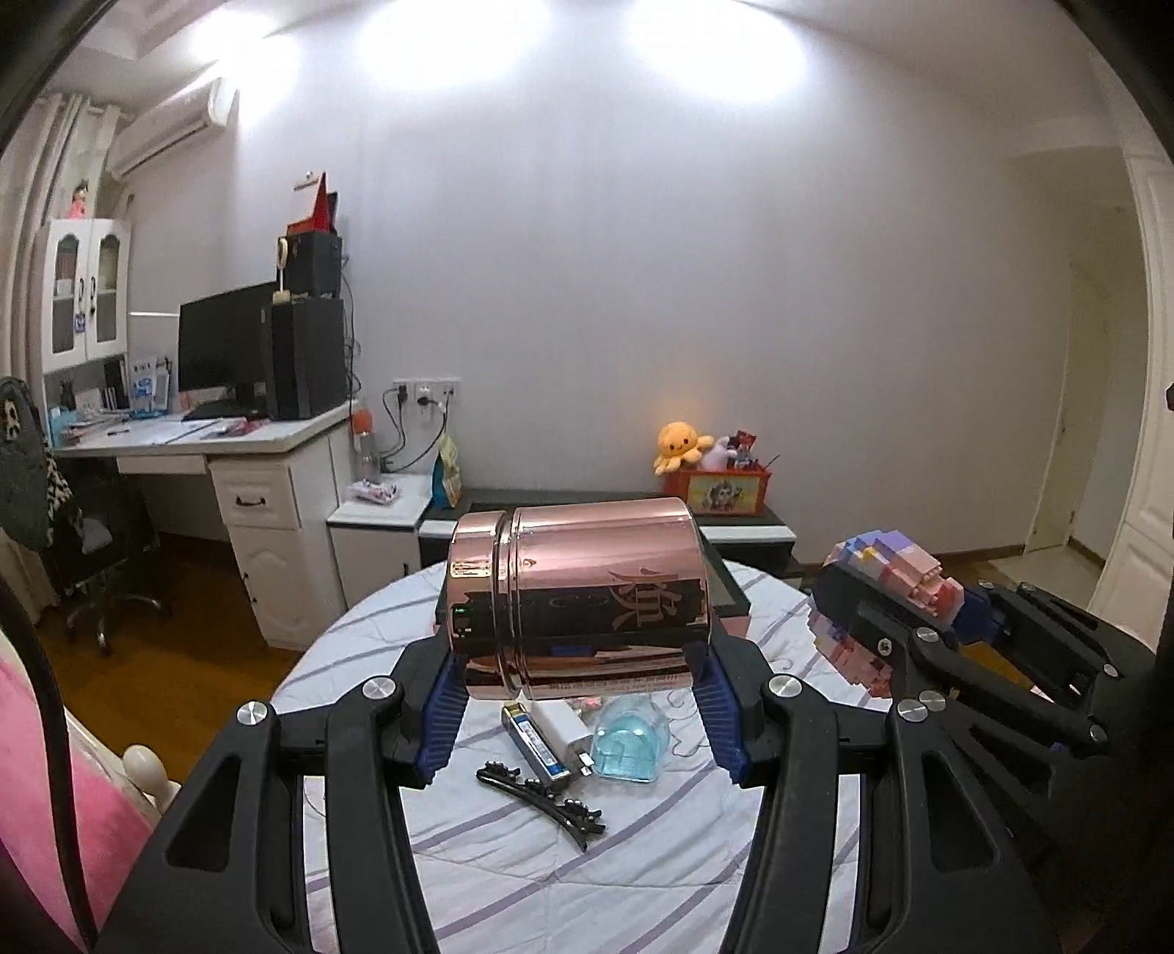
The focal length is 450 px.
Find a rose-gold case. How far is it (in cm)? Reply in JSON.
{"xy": [580, 597], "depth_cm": 8.7}
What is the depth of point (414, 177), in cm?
118.5
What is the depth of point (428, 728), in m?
0.07
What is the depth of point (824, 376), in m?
1.46
